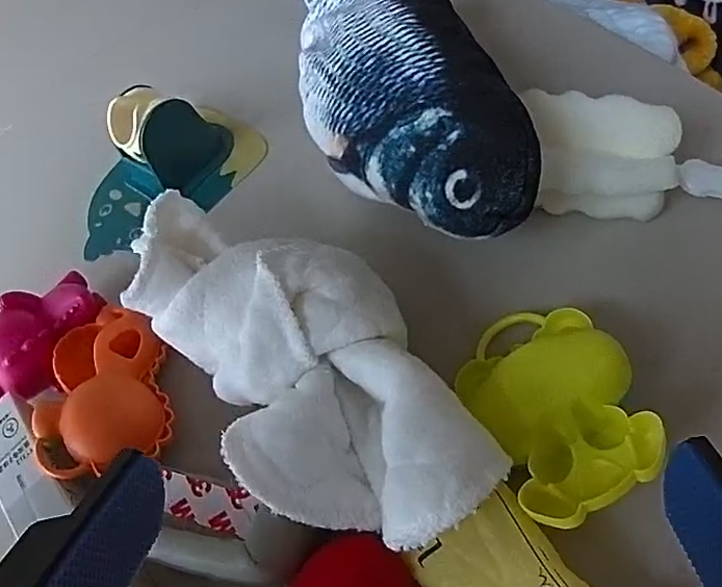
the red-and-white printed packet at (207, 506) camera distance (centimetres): 19.6
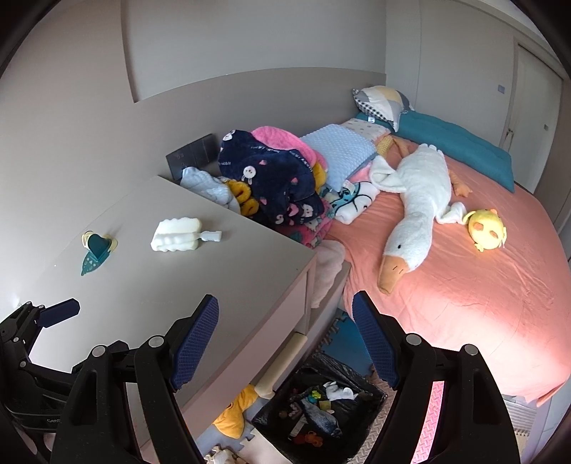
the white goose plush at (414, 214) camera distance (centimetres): 63.3
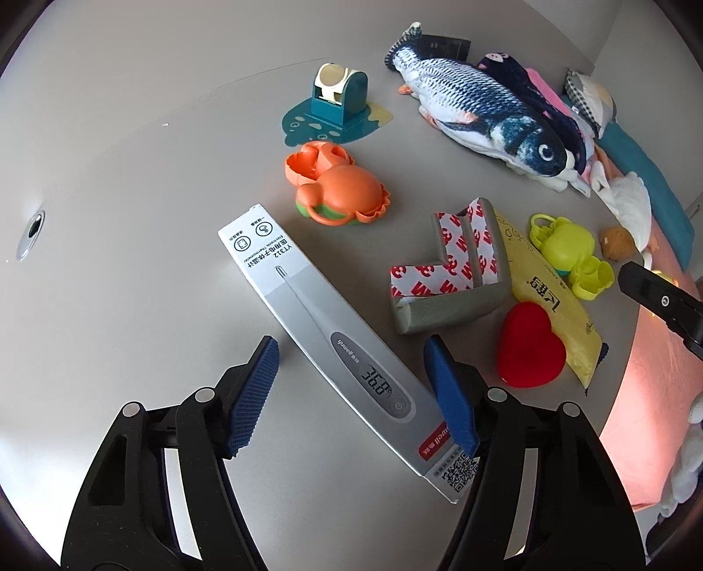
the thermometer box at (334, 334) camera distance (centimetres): 10.4
